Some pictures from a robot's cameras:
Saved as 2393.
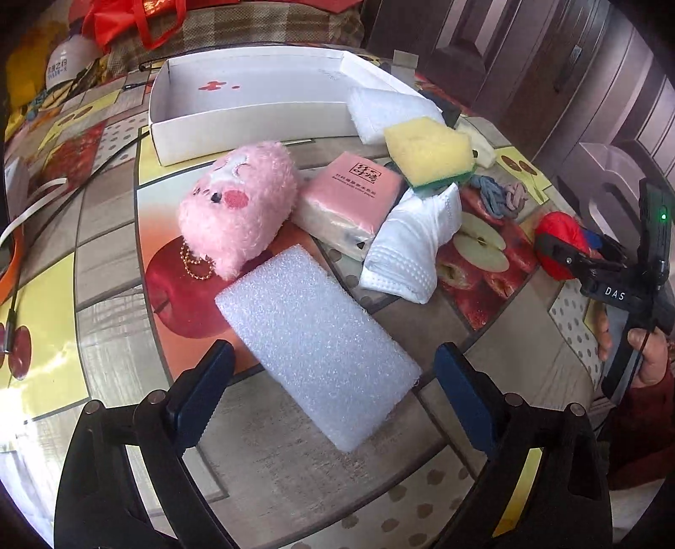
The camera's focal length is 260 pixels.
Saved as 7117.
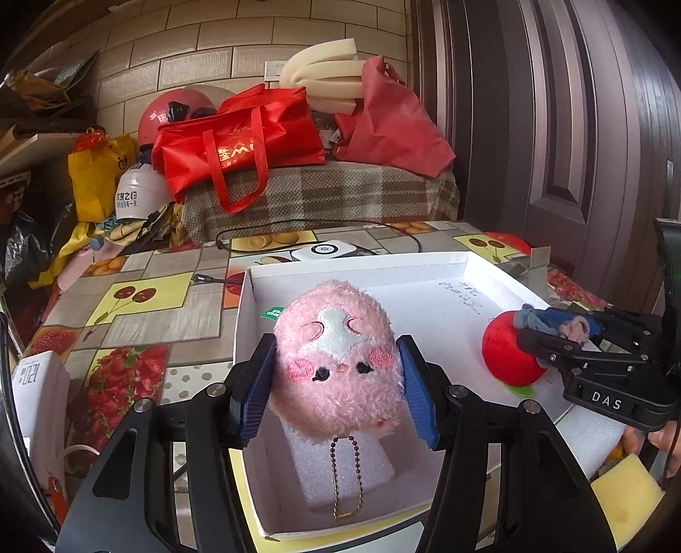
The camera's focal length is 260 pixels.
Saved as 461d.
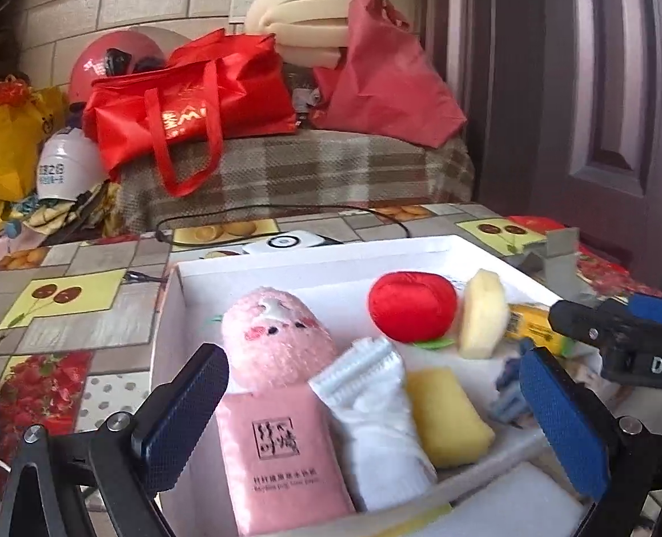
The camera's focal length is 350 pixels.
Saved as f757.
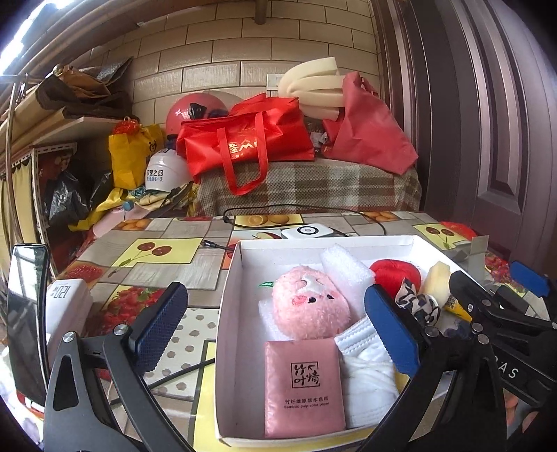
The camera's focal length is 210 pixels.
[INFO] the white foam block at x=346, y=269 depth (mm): 159
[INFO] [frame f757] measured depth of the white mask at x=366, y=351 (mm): 118
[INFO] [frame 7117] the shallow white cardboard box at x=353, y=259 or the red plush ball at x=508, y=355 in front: red plush ball
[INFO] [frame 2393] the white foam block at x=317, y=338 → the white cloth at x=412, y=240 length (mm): 66
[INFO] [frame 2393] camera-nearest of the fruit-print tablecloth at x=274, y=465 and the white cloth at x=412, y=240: fruit-print tablecloth
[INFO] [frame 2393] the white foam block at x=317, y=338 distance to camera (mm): 106
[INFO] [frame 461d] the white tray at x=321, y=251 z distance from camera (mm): 332
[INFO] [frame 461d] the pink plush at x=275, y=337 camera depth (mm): 174
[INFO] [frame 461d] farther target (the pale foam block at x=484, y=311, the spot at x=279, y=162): spot at x=279, y=162
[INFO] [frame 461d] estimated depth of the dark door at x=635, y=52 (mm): 397
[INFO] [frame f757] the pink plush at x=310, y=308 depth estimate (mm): 145
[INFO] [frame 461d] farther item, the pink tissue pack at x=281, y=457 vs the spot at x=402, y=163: spot at x=402, y=163
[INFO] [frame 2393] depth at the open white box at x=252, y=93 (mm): 239
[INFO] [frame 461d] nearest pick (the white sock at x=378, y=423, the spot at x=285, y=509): spot at x=285, y=509
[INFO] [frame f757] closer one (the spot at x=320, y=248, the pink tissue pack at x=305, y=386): pink tissue pack at x=305, y=386
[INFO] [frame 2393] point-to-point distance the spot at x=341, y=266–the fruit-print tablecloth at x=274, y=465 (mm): 109
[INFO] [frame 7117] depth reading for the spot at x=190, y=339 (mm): 225
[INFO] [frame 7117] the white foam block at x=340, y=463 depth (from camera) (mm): 130
